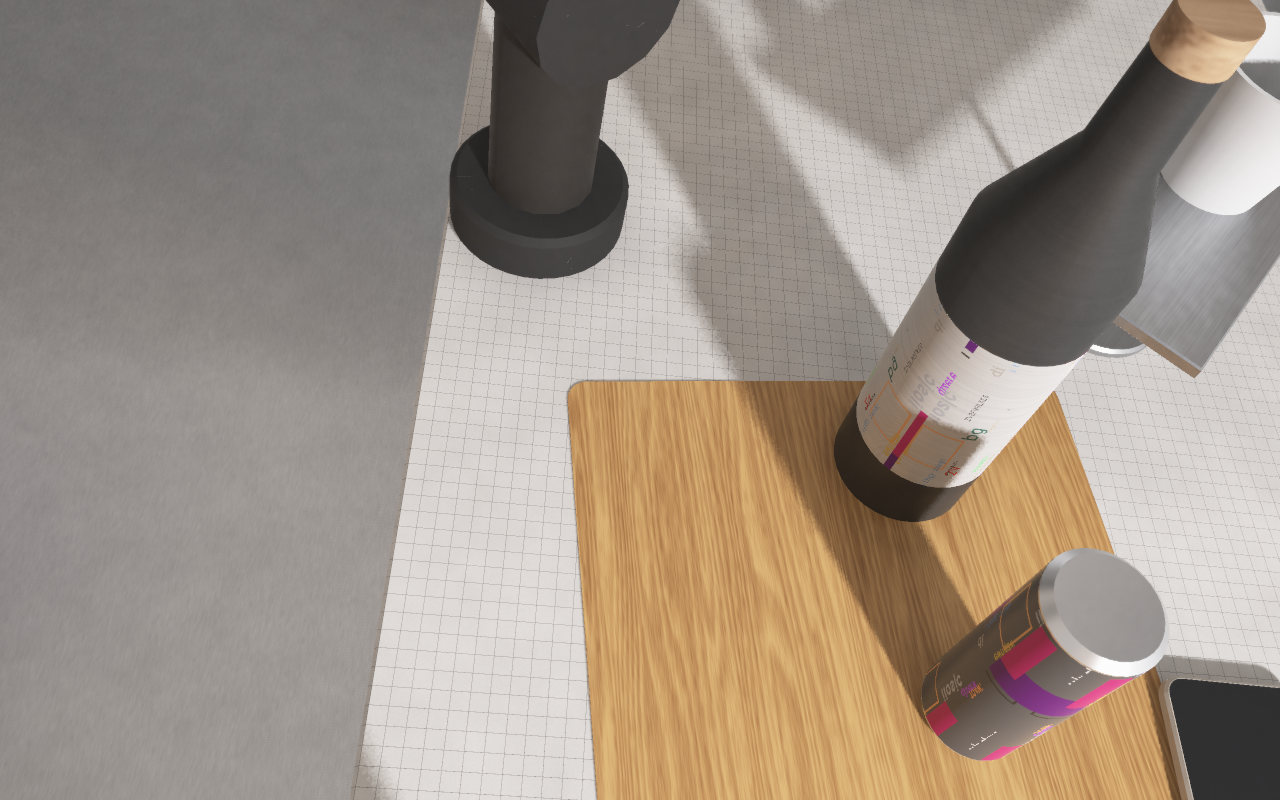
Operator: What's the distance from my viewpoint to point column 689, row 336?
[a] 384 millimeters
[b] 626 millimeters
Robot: b
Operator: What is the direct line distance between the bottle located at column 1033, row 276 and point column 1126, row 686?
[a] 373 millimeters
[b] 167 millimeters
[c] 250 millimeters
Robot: c
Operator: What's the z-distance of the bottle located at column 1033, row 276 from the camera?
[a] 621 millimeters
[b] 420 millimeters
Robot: b
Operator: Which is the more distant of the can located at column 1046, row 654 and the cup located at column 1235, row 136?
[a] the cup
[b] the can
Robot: a
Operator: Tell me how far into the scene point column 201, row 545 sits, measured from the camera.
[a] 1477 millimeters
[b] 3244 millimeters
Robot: a
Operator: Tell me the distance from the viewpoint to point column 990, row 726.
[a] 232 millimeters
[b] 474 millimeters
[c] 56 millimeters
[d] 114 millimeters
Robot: b
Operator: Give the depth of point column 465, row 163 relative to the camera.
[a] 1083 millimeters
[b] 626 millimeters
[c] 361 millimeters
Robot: b
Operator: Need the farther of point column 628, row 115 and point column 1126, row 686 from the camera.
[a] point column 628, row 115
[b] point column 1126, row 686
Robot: a
